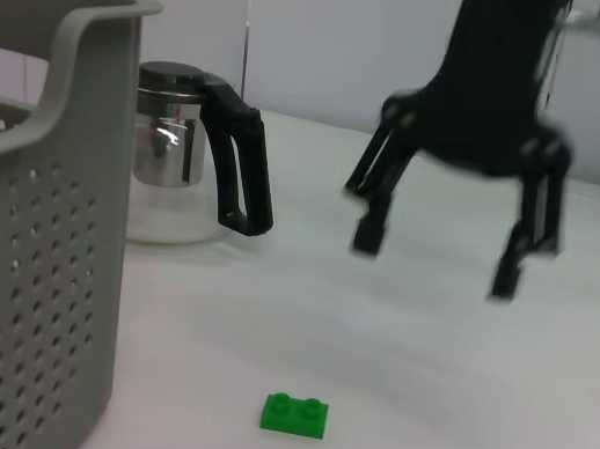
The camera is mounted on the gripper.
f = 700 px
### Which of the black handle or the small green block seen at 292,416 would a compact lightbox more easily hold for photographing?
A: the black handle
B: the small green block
B: the small green block

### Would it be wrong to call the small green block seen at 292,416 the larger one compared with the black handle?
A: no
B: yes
B: yes

